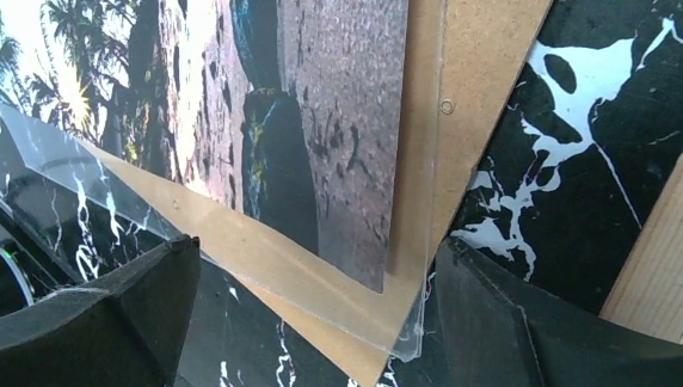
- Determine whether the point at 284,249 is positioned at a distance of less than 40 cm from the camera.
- yes
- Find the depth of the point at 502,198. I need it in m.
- Depth: 0.136 m.
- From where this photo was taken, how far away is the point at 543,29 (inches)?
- 4.5 in or so.
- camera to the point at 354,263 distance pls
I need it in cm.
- Roughly 17.8 cm from the viewpoint.
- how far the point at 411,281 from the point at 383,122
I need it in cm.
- Best guess: 5.2 cm.
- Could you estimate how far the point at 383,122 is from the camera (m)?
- That's 0.148 m.
